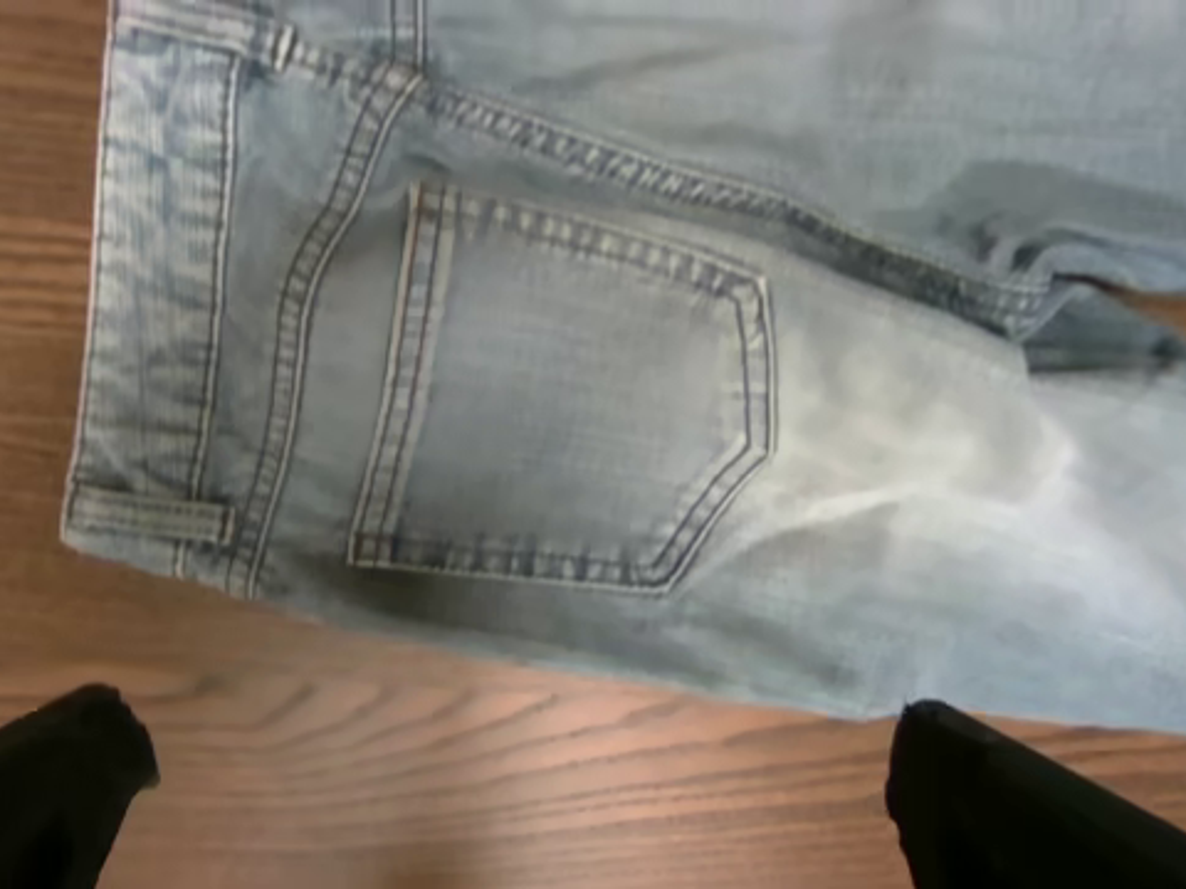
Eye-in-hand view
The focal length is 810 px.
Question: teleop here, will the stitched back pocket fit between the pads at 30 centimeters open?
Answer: yes

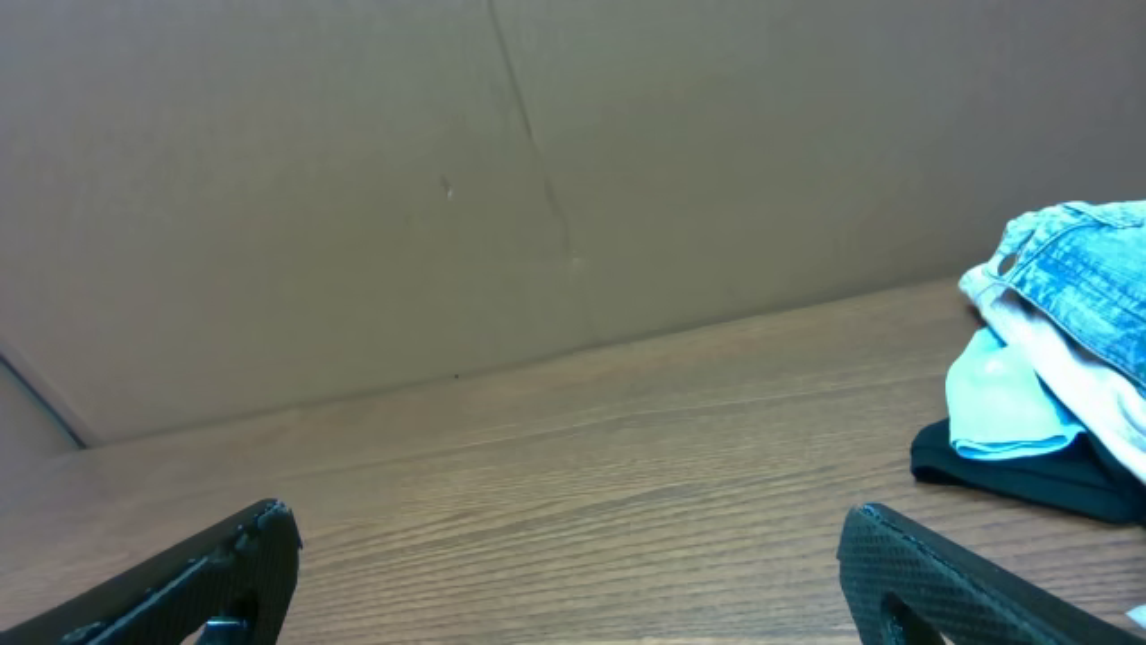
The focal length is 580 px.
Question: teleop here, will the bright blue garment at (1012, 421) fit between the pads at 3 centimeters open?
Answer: no

